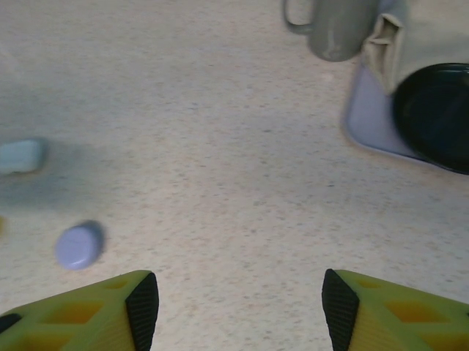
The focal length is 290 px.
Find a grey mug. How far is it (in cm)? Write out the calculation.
Pixel: (341, 25)
Edges: (290, 31), (371, 31)
Apparent span = 371 - 290 = 81 px
Physical span ≈ 10.0 cm
Distance from the camera = focal length * physical span / apparent span = 290 * 10.0 / 81 = 35.8 cm
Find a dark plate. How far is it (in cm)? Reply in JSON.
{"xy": [430, 102], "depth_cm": 33.5}
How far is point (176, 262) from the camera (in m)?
0.312
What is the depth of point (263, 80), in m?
0.394
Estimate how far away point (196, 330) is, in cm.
28.4
